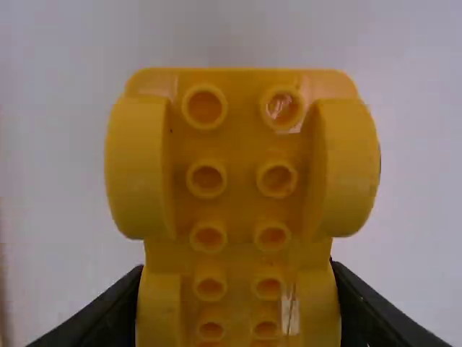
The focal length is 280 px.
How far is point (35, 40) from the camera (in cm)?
14.2
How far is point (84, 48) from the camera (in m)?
0.14
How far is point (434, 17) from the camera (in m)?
0.13
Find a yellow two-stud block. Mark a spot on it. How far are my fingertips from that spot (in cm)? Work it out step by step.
Where the fingertips would meet: at (238, 278), depth ~ 9.5 cm
Yellow two-stud block: at (238, 169), depth ~ 6.9 cm
Ahead = object depth - fingertip depth = 6.9 - 9.5 = -2.6 cm
Right of the fingertips ~ 0.0 cm
Down from the fingertips ~ -3.6 cm
Straight-line distance = sqrt(ahead**2 + right**2 + down**2) = sqrt((-2.6)**2 + 0.0**2 + (-3.6)**2) = 4.4 cm
